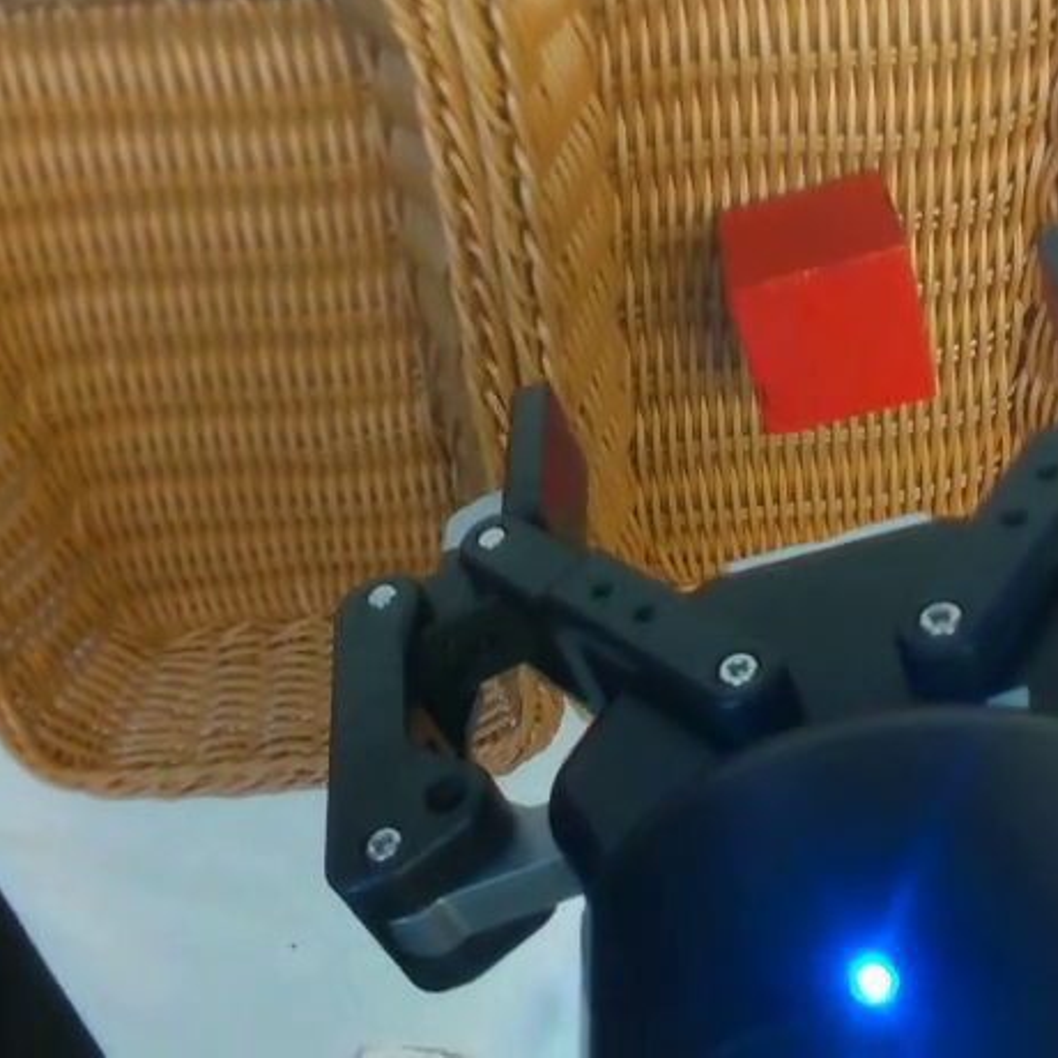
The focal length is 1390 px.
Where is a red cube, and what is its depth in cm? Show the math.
Pixel: (829, 304)
Endpoints: (796, 192), (855, 414)
Span in pixels = √((855 − 796)² + (414 − 192)²) = 230 px
Actual span ≈ 6.7 cm
Distance from the camera = focal length × actual span / span in pixels = 1390 × 6.7 / 230 = 40.5 cm
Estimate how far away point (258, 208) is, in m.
0.424
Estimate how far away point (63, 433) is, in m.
0.471
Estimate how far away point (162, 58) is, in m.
0.396
